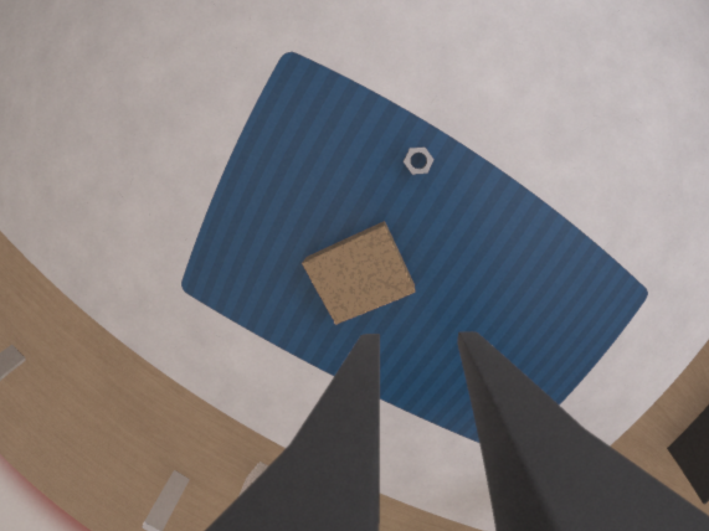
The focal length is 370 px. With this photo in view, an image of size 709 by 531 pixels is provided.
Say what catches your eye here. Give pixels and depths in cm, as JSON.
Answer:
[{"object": "nut", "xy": [427, 160], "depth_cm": 34.9}, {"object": "box", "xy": [359, 273], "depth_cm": 38.3}]

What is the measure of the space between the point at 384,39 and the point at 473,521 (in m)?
0.75

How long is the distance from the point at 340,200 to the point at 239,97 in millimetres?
159

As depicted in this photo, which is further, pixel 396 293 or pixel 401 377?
pixel 401 377

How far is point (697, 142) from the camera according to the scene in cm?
30.6

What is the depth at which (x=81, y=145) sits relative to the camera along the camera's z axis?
15.40 inches

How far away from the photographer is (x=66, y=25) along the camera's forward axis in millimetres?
335

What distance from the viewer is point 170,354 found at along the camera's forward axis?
477 millimetres

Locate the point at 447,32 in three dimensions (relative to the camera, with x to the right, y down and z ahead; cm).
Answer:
(9.1, -23.6, 31.7)

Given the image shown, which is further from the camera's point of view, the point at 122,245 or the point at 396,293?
the point at 122,245

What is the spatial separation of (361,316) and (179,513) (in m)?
2.69

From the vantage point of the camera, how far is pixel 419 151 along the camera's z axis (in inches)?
13.67

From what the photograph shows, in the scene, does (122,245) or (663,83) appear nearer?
(663,83)

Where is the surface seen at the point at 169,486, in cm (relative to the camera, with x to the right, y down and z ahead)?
(-110.7, 129.2, 173.7)

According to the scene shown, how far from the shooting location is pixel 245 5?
1.063 ft

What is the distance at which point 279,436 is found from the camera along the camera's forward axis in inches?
19.85

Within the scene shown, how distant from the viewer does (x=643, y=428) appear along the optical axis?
1.45 m

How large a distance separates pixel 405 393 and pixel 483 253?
205 millimetres
